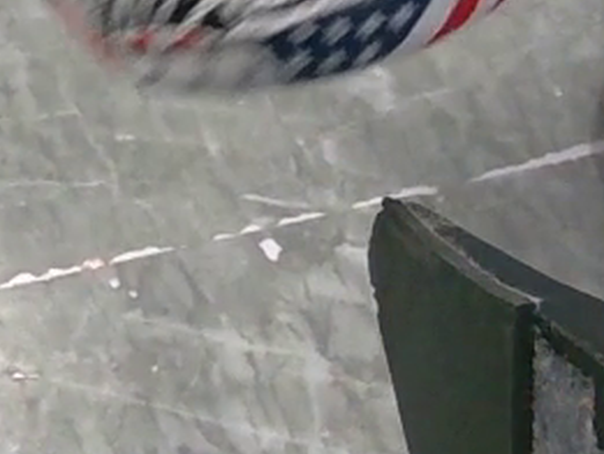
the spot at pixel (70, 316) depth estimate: 381 mm
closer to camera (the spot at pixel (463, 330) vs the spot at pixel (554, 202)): The spot at pixel (463, 330)
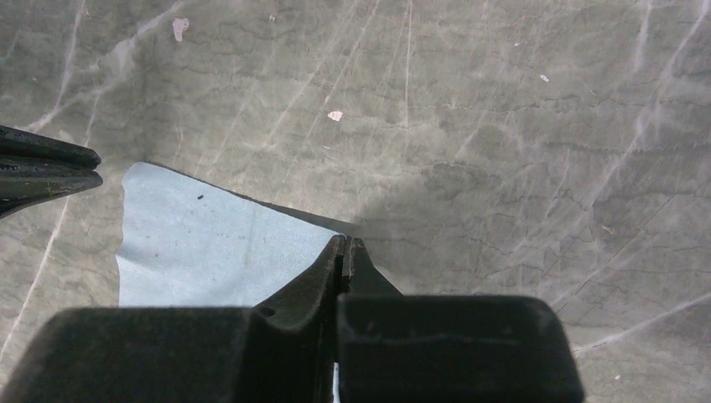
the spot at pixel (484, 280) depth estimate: 145 mm
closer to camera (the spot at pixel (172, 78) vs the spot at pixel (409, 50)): The spot at pixel (409, 50)
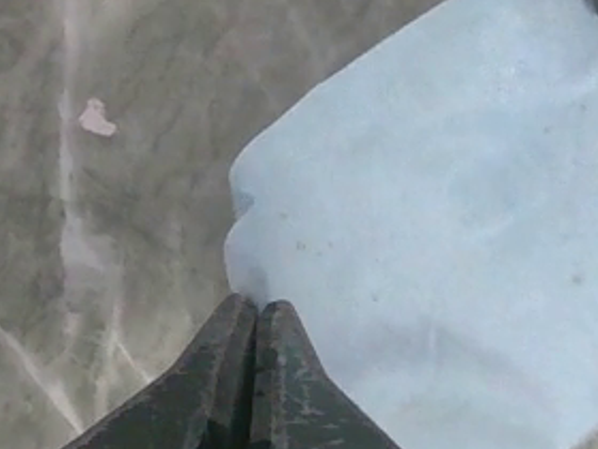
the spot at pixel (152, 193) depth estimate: 231 mm
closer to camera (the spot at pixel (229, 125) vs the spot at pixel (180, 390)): The spot at pixel (180, 390)
